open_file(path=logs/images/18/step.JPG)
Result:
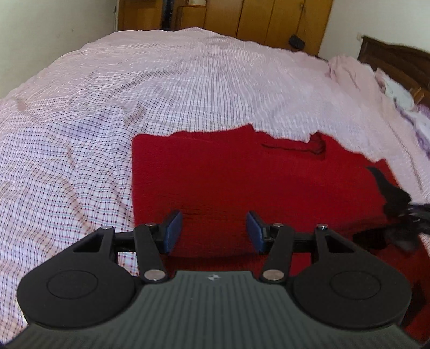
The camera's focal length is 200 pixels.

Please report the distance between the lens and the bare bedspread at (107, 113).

27.2 cm

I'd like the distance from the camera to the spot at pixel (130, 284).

5.4 cm

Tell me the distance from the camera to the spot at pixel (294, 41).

220.0 cm

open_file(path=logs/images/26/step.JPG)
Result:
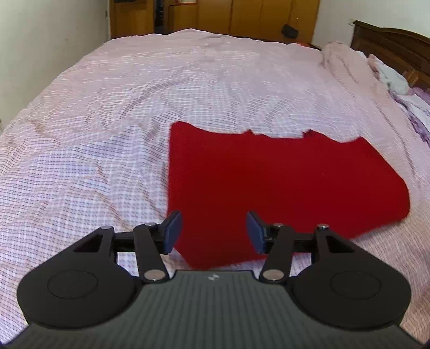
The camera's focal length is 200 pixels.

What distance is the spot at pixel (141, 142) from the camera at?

33.1 cm

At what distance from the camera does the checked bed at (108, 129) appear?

36.4 cm

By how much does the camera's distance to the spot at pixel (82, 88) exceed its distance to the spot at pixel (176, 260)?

29.8 cm

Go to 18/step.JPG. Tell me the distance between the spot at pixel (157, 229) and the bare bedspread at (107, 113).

24.6 cm

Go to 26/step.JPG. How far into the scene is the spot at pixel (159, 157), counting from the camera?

32.8 cm

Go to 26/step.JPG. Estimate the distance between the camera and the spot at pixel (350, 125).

47.3 cm

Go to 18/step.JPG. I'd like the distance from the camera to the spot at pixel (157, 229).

10.5 cm

